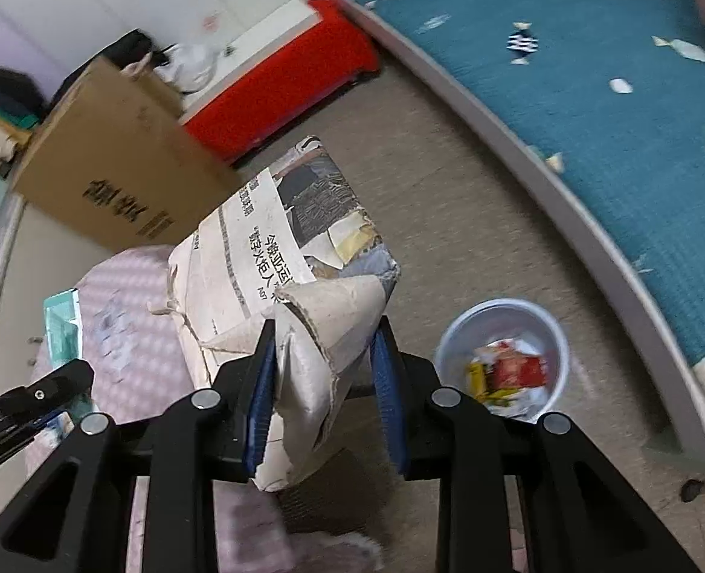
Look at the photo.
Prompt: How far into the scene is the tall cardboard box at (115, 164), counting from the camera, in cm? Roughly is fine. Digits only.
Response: 92

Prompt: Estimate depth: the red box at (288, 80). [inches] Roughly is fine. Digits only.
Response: 49

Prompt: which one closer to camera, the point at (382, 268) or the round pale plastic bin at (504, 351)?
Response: point at (382, 268)

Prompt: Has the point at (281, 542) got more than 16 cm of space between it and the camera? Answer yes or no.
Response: yes

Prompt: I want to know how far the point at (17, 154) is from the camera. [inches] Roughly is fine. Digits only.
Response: 36

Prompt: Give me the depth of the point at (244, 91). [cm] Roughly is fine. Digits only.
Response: 123

